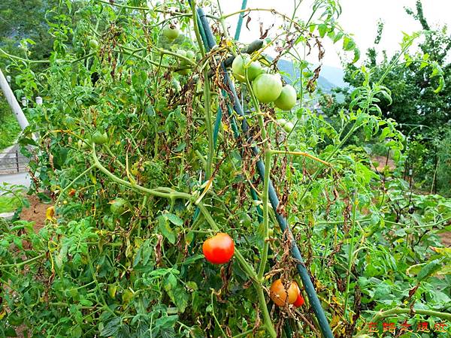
Quick one: depth of the red ripe tomato at x=219, y=248? (Unit: cm) Number only.
109.8
I need the width of the red ripe tomato at x=219, y=248. (Unit: cm) Number only.
6.1
Straight-line distance, the green stem at x=264, y=213 to the green tomato at x=267, y=87? (Unit: cm) Number only.
25.7
How far should the jaws open to grab the green tomato at x=267, y=87? (Unit: cm) Number only.
5.9
